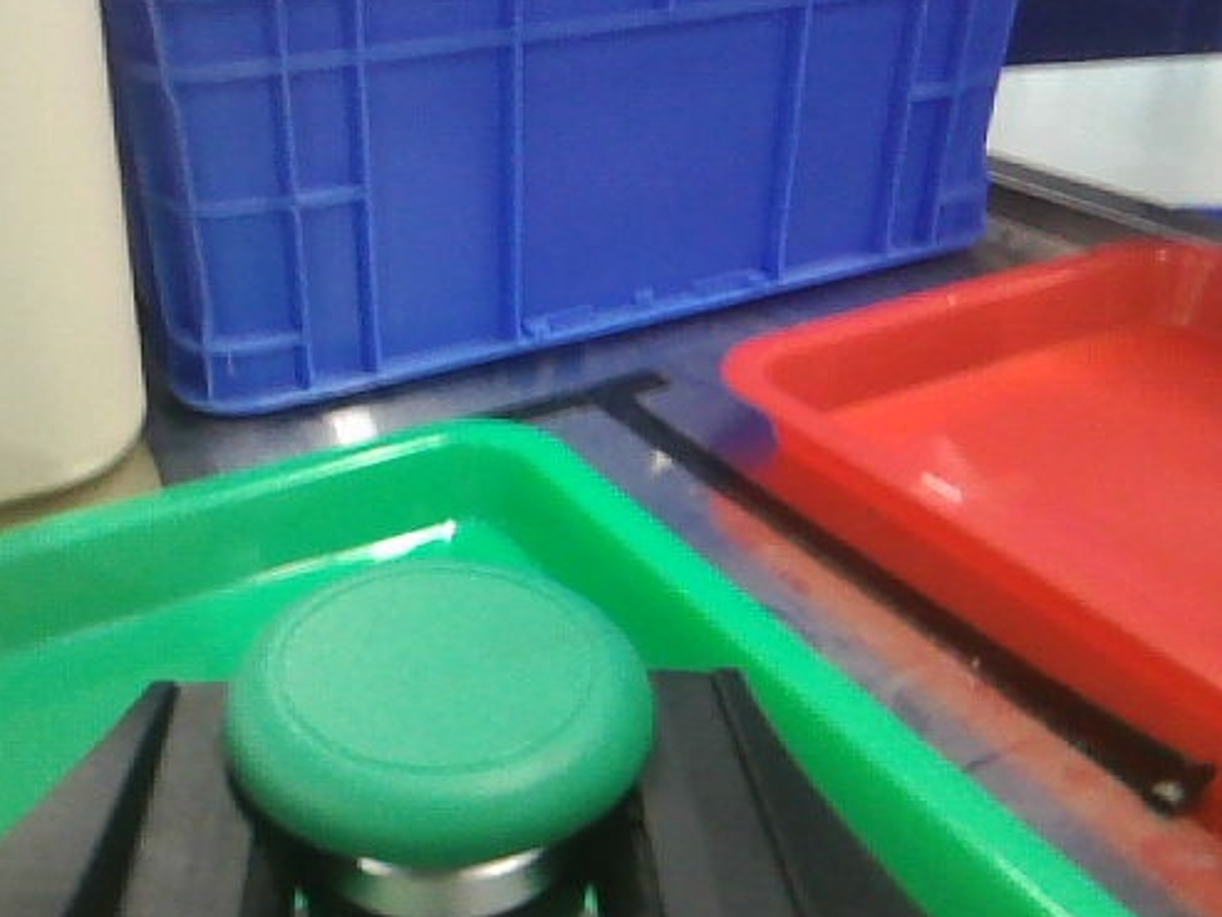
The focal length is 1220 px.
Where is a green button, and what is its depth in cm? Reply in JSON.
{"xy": [435, 712], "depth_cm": 10.6}
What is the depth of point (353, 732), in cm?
10.4
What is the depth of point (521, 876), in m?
0.103
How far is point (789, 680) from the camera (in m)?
0.297
